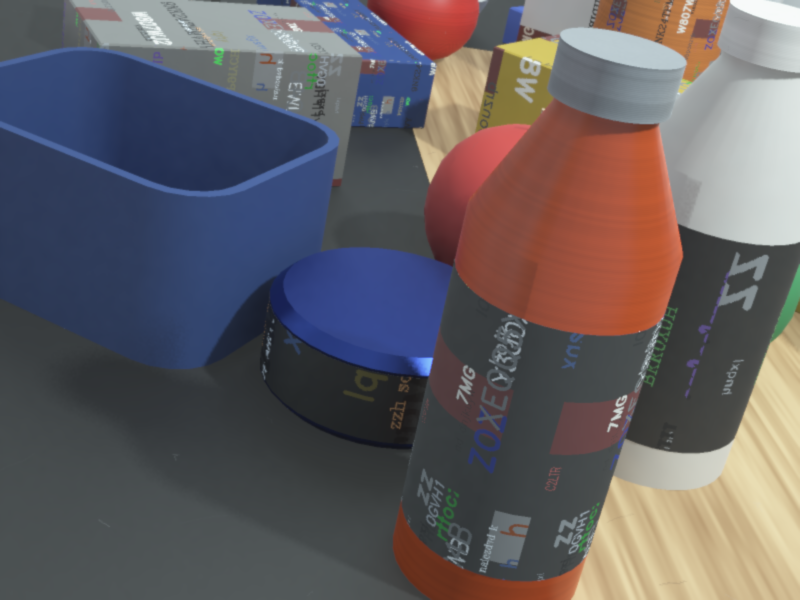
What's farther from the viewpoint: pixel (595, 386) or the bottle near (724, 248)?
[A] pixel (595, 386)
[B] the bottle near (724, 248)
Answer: B
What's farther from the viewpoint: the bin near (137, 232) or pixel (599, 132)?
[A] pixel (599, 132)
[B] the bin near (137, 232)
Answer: B
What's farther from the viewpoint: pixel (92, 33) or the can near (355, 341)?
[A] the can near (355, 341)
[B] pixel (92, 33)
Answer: B
